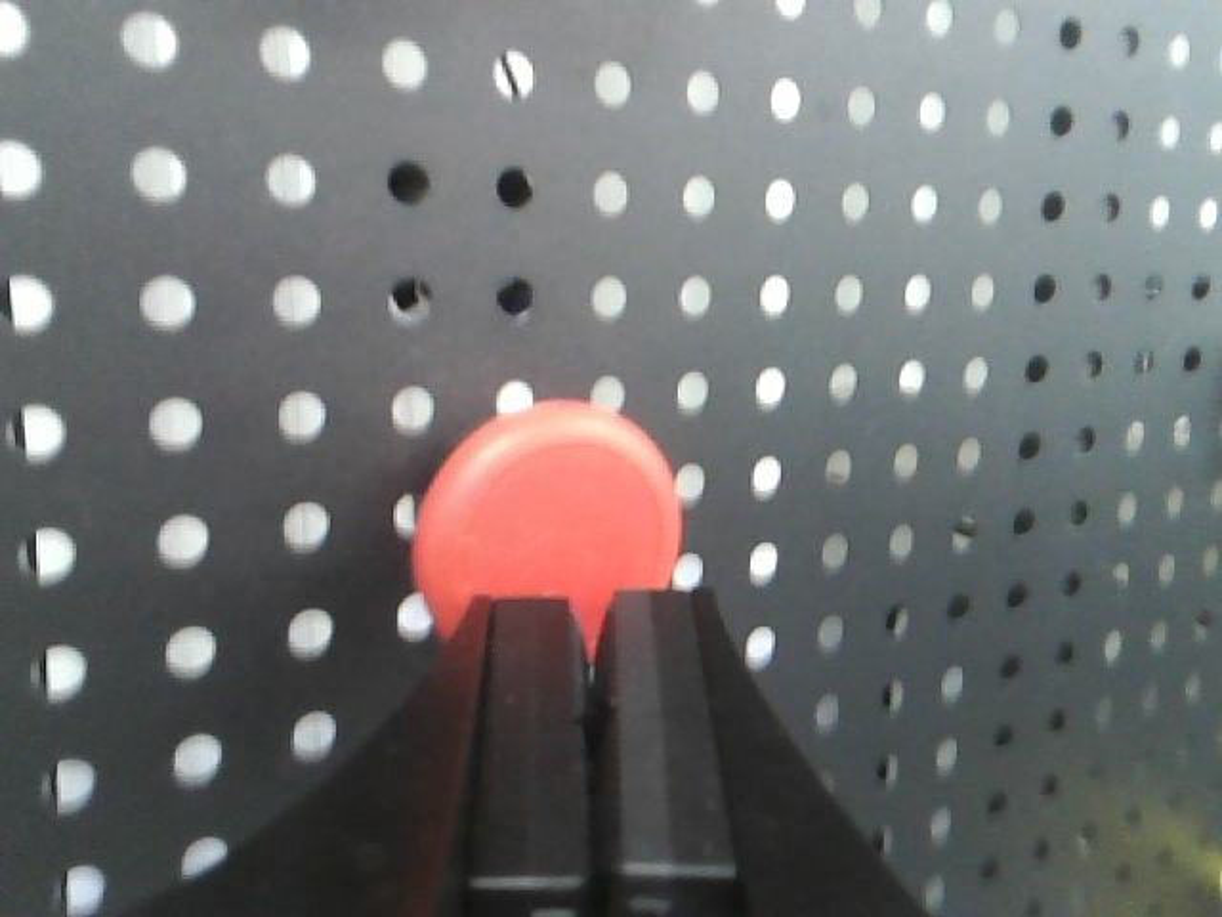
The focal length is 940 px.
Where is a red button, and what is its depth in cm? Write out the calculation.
Position in the image: (548, 501)
Endpoints: (420, 505), (681, 543)
Size in pixels = sqrt((681 - 420)^2 + (543 - 505)^2) = 264 px
Actual size: about 4.1 cm
Distance from the camera = focal length * actual size / size in pixels = 940 * 4.1 / 264 = 14.6 cm
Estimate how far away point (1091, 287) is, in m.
0.21
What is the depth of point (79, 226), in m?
0.13
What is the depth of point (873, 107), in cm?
17.7
